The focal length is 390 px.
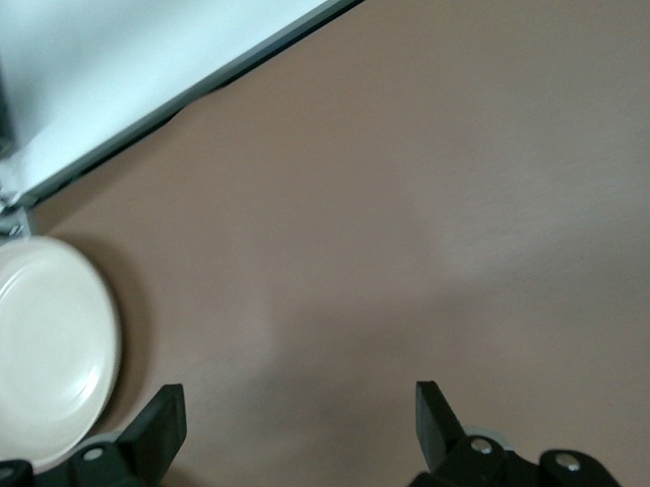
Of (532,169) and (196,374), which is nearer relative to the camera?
(532,169)

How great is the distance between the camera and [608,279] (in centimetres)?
25.2

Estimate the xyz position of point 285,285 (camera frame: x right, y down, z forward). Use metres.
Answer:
(-0.033, 0.032, 0.311)

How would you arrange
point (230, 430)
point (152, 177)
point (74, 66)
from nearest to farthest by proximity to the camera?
point (230, 430), point (152, 177), point (74, 66)

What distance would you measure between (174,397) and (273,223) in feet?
0.639

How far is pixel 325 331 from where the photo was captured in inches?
11.75

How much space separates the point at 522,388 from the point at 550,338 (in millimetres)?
38

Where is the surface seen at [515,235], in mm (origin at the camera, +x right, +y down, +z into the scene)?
(129, -6, 269)

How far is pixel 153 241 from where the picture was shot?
348 millimetres

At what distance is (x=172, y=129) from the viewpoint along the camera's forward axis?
1.169 ft

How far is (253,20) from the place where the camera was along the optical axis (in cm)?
34.2

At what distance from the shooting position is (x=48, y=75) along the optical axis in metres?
0.404

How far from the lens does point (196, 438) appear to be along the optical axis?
31.8 cm

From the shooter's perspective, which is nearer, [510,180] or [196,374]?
[510,180]

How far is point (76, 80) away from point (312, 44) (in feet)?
0.816

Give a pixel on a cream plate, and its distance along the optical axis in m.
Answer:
(41, 345), 0.367 m

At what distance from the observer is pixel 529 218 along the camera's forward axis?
0.879 feet

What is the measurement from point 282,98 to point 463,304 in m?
0.218
